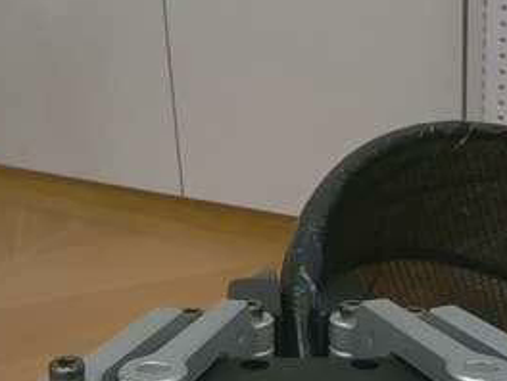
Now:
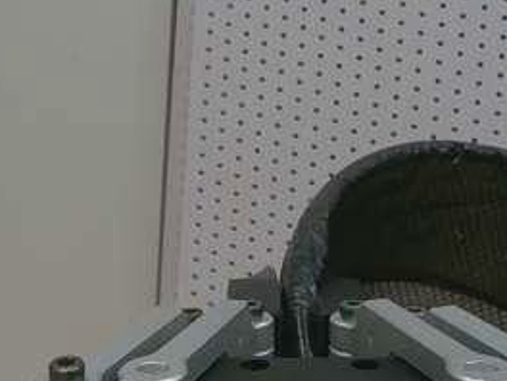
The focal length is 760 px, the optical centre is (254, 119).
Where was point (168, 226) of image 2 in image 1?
out of view
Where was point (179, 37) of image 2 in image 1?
out of view
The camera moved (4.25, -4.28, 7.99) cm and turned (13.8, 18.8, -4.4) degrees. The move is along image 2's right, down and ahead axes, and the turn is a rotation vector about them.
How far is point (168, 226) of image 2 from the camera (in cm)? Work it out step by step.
Same point in image 1: out of view, so can't triangulate
Estimated depth ≈ 75.5 cm
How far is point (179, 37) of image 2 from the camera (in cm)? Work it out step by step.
Same point in image 1: out of view, so can't triangulate
Estimated depth ≈ 74.4 cm
